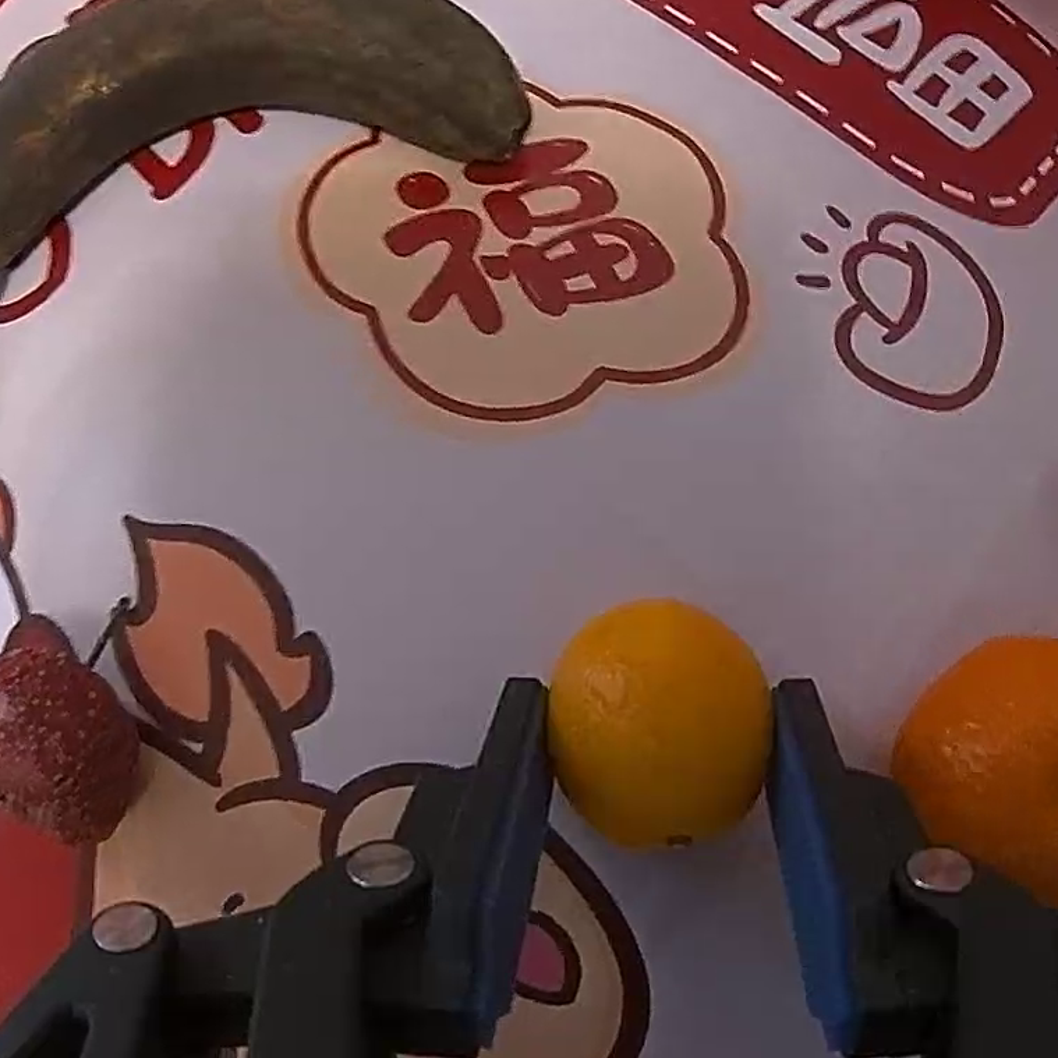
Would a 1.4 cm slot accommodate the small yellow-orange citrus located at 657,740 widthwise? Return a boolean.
false

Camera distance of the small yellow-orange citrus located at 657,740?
10.5 cm

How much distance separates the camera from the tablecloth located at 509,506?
14.4 cm

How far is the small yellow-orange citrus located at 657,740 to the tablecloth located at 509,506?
5.4 cm

